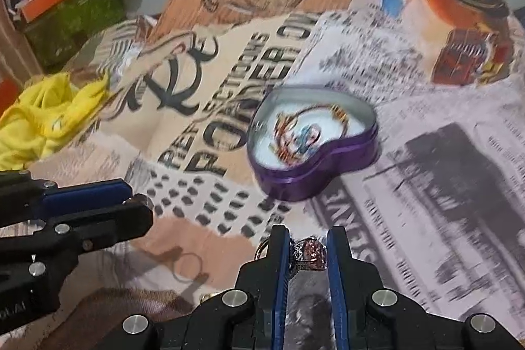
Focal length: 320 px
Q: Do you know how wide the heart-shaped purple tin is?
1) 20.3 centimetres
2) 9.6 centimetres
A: 2) 9.6 centimetres
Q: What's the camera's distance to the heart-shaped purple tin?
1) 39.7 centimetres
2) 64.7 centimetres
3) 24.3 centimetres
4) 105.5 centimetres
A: 3) 24.3 centimetres
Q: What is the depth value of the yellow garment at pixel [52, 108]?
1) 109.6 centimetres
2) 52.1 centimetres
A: 2) 52.1 centimetres
